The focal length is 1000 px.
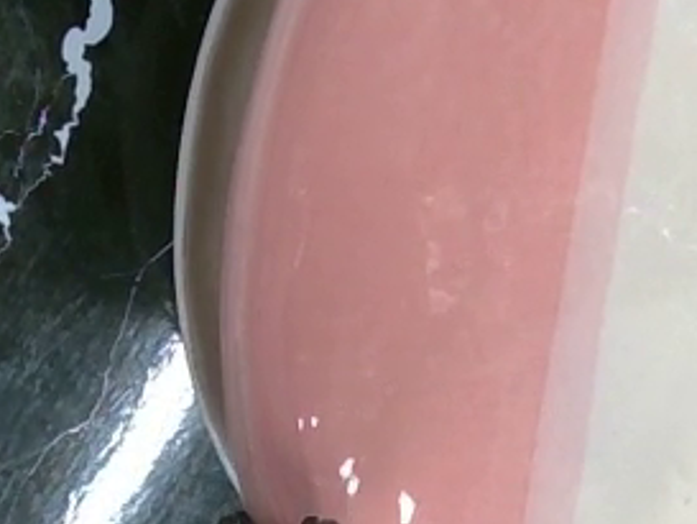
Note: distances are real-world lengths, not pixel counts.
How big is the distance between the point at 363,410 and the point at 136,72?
0.102m

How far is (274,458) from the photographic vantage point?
0.136 m

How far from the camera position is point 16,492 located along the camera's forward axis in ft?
0.744

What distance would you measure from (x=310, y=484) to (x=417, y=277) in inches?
1.37

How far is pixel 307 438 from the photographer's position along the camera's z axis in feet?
0.460

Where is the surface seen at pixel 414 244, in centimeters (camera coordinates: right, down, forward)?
(1.0, -0.2, 15.0)

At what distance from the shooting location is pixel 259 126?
0.420 ft

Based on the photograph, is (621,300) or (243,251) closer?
(243,251)

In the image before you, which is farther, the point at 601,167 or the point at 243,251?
the point at 601,167

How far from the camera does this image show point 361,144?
14.0 centimetres

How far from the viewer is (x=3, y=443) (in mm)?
223

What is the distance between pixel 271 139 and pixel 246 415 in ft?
0.118

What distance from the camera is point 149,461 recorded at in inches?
9.21

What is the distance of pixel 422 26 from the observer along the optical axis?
144mm

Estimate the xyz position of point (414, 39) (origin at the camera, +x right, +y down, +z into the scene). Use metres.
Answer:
(0.009, -0.030, 0.143)

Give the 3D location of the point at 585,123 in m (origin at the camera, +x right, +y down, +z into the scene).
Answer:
(0.039, -0.022, 0.170)

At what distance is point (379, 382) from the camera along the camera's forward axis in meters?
0.149

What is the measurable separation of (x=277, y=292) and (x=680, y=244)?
0.281 ft

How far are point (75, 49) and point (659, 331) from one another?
12.9cm
